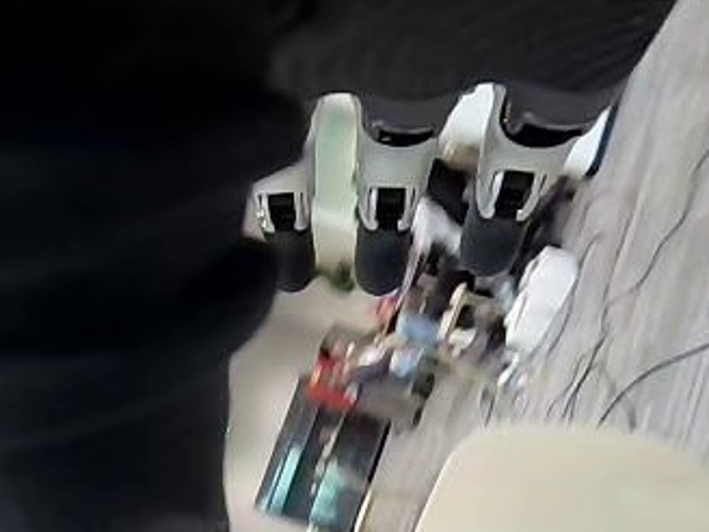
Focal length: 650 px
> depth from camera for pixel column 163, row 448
6 centimetres
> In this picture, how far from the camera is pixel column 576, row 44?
7 centimetres
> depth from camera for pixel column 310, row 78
7 centimetres
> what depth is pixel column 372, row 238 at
18 centimetres
